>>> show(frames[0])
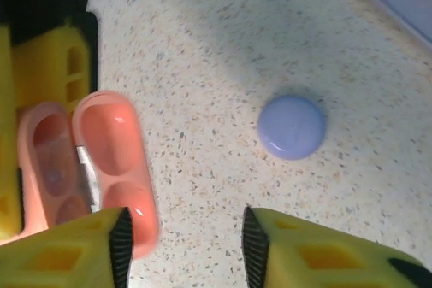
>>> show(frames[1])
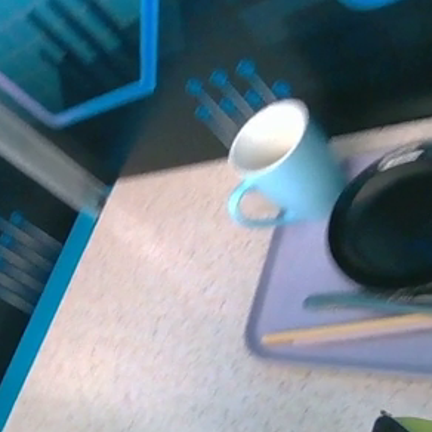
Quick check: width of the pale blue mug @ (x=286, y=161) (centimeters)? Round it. My estimate is 10cm.
